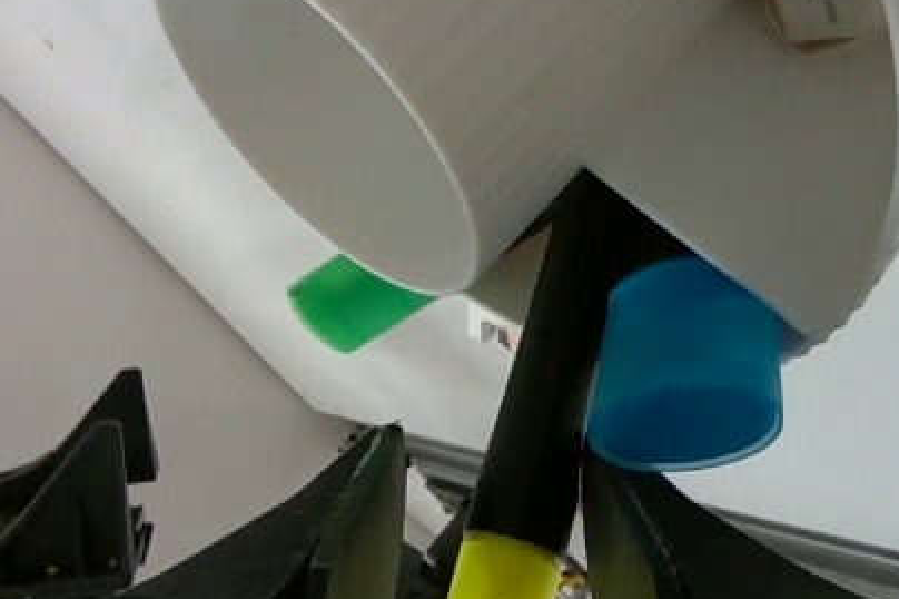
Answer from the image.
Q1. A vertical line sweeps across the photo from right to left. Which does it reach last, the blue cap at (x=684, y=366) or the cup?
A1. the cup

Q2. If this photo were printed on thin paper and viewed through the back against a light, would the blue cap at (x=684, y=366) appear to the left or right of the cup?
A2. left

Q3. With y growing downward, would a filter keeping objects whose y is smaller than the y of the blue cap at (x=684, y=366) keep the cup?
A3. yes

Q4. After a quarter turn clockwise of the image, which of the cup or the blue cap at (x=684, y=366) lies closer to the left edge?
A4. the blue cap

